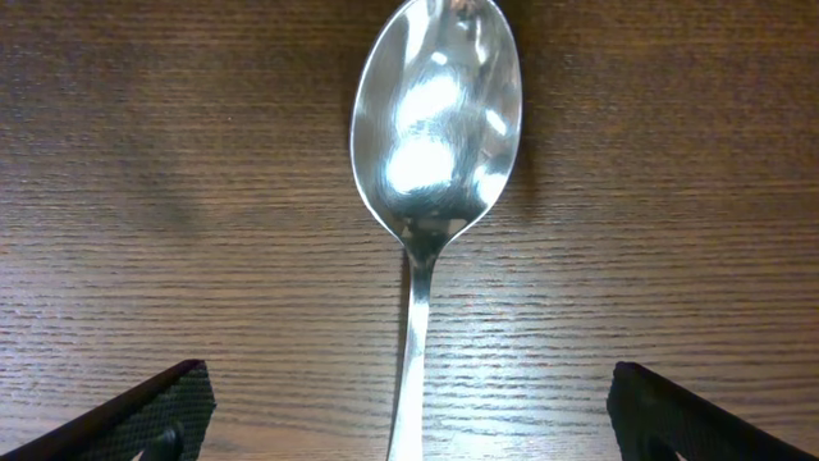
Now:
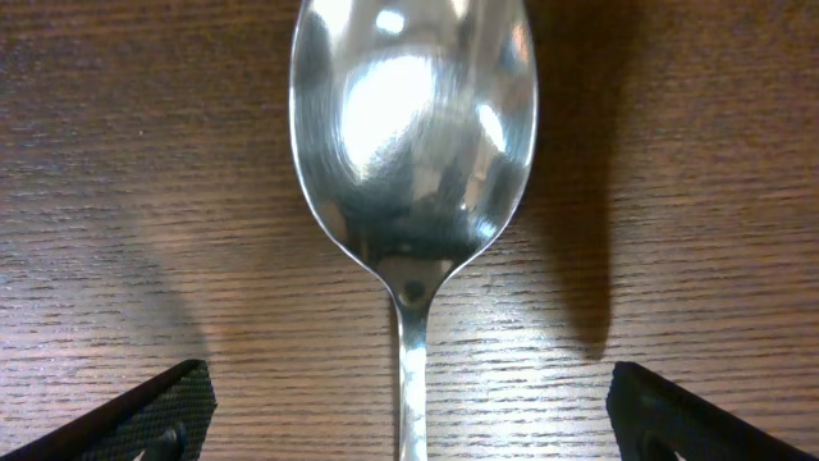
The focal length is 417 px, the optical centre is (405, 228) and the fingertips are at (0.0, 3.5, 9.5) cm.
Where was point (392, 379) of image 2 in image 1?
[399, 325]
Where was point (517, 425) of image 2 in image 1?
[494, 369]
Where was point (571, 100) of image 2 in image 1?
[532, 113]
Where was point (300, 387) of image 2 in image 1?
[325, 329]
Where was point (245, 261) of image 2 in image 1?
[294, 222]
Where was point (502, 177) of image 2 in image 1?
[499, 157]
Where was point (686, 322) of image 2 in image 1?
[623, 287]
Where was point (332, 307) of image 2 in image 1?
[358, 263]
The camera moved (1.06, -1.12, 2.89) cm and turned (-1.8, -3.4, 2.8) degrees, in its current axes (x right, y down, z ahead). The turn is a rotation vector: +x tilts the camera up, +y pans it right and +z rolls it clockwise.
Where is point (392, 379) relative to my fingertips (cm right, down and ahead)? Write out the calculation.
Match in image 1: (399, 325)
Lens distortion: small
With the camera's turn undone = (399, 325) rotated by (1.8, 3.4, -2.8) degrees = (428, 311)
Shift in y = 311 − 379 = -68 px
Pixels from centre = 311 − 228 = 83 px
Depth = (focal length × move down − pixels from centre × move ahead) / shift = (417 × (-1.12) − 83 × 2.89) / (-68) = (-467.04 − 239.87) / (-68) = -706.91 / (-68) = 10.4 cm
Right of the camera = (x − centre x) × depth / focal length = (392 − 405) × 10.4 / 417 = -0.3 cm
Down from the camera = (y − centre y) × depth / focal length = (379 − 228) × 10.4 / 417 = 3.8 cm
From the fingertips = (right, down, depth) − fingertips = (-0.3, 3.8, 10.4) − (0.0, 3.5, 9.5) = (-0.3, 0.3, 0.9) cm
Would closing now pinch that exact spot? maybe
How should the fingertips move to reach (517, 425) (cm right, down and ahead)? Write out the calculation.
Match in image 1: (494, 369)
Lens distortion: small
With the camera's turn undone = (494, 369) rotated by (1.8, 3.4, -2.8) degrees = (526, 351)
Shift in y = 351 − 425 = -74 px
Pixels from centre = 351 − 228 = 123 px
Depth = (focal length × move down − pixels from centre × move ahead) / shift = (417 × (-1.12) − 123 × 2.89) / (-74) = (-467.04 − 355.47) / (-74) = -822.51 / (-74) = 11.1 cm
Right of the camera = (x − centre x) × depth / focal length = (517 − 405) × 11.1 / 417 = 3.0 cm
Down from the camera = (y − centre y) × depth / focal length = (425 − 228) × 11.1 / 417 = 5.2 cm
From the fingertips = (right, down, depth) − fingertips = (3.0, 5.2, 11.1) − (0.0, 3.5, 9.5) = (3.0, 1.7, 1.6) cm
Would closing now pinch that exact spot? no
